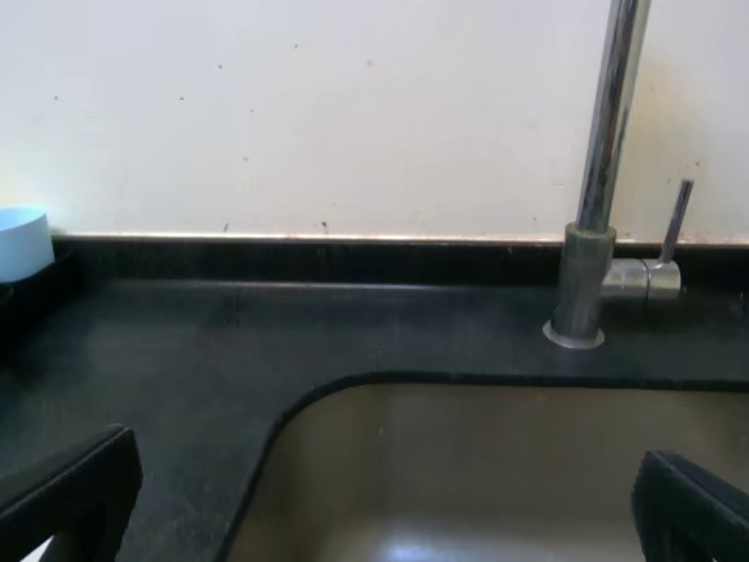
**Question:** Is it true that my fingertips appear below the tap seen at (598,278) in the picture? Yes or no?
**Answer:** yes

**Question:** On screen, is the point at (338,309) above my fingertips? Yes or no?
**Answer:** yes

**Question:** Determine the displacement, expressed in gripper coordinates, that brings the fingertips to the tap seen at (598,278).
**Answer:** right: 6.1 inches, down: 4.0 inches, forward: 10.8 inches

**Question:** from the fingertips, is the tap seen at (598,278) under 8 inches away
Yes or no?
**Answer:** no

